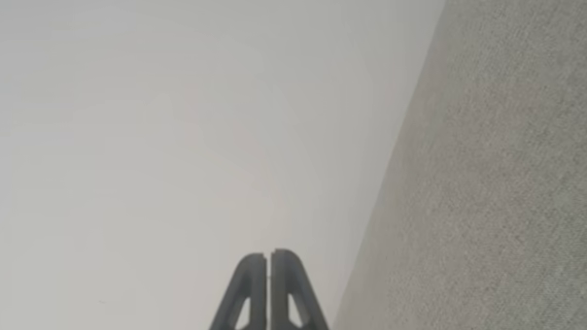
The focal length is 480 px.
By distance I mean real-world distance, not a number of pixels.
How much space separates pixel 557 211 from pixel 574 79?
5.6 centimetres

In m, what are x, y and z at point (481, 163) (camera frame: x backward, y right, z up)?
(-0.275, 0.105, 0.001)

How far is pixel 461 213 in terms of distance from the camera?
0.290m

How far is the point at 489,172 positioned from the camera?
265 mm

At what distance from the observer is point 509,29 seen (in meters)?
0.269

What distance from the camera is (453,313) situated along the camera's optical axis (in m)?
0.282

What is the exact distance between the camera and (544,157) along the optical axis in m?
0.221

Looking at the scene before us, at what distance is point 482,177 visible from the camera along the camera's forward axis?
27.3cm

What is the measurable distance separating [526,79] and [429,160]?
114mm

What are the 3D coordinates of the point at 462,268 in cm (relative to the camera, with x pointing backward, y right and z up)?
(-28.0, 9.7, -6.0)

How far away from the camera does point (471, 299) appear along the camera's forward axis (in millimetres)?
265

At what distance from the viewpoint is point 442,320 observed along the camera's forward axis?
0.293m

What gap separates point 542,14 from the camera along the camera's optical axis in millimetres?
240

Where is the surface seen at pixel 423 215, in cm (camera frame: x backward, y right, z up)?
(-34.7, 9.2, -3.7)
